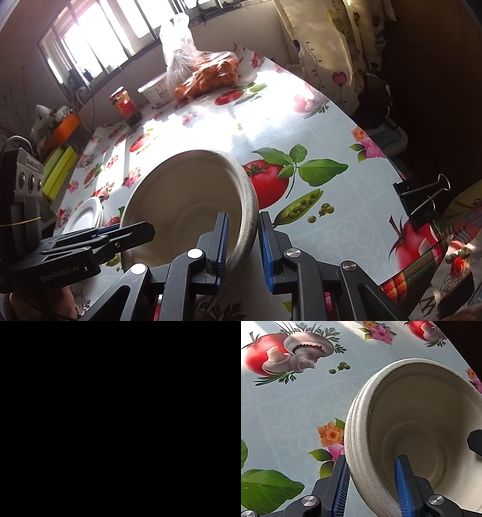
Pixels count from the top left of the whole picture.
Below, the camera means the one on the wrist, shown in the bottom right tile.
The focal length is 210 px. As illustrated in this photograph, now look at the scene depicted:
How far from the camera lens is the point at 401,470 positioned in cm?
10.5

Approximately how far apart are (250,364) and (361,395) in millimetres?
135

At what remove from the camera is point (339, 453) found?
16.9 cm

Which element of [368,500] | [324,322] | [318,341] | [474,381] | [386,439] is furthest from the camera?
[474,381]

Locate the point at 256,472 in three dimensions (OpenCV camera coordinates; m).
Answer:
(-0.080, 0.042, 0.138)

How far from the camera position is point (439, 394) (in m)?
0.17

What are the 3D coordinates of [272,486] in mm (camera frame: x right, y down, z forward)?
(-66, 51, 138)

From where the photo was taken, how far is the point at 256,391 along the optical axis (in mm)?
171

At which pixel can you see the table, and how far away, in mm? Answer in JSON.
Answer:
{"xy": [291, 415], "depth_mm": 172}

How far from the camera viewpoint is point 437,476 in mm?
168

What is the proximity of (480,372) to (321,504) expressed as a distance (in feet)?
3.21

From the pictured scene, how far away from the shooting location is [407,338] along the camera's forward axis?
0.29 meters

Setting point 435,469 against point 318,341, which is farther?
point 318,341

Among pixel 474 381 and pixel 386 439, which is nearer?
pixel 386 439

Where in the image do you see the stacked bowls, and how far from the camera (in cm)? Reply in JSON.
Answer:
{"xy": [425, 439], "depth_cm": 17.5}

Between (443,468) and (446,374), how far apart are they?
0.271 feet

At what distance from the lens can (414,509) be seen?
0.245 ft

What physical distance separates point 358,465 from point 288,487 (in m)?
0.07

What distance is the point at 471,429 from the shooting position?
0.16 metres
